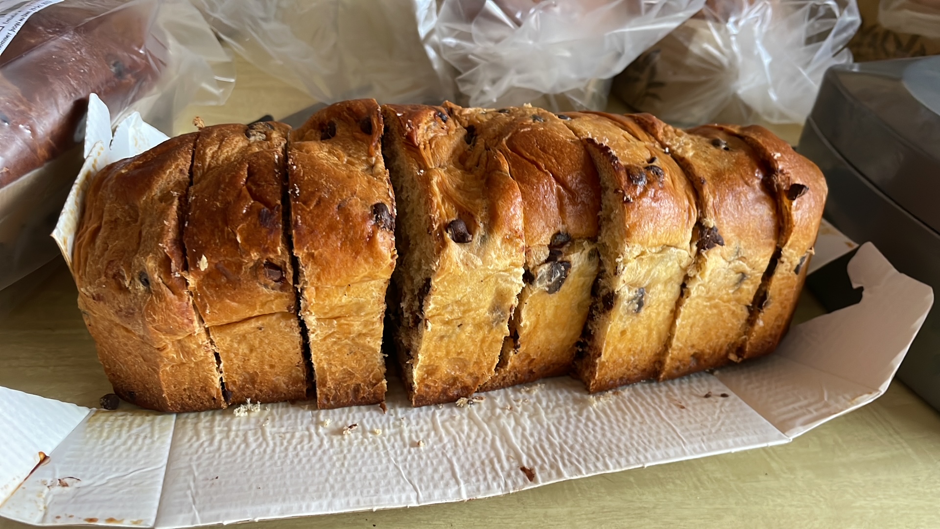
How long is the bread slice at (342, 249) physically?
9.5 cm.
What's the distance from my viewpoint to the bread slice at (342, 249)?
22.2 cm.
